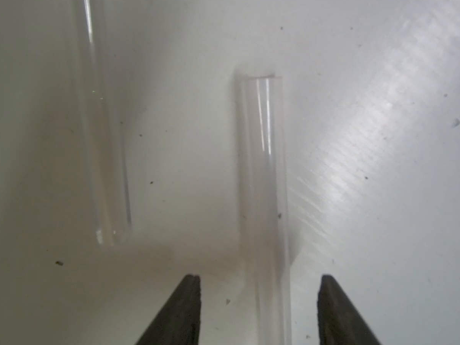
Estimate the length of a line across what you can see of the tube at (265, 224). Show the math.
Actual span ≈ 1.9 cm
Edges: (244, 226), (287, 224)
Span in pixels = √((287 - 244)² + (226 - 224)²) = 43 px
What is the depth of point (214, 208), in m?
0.11
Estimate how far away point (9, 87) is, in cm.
10.1
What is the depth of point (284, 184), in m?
0.11
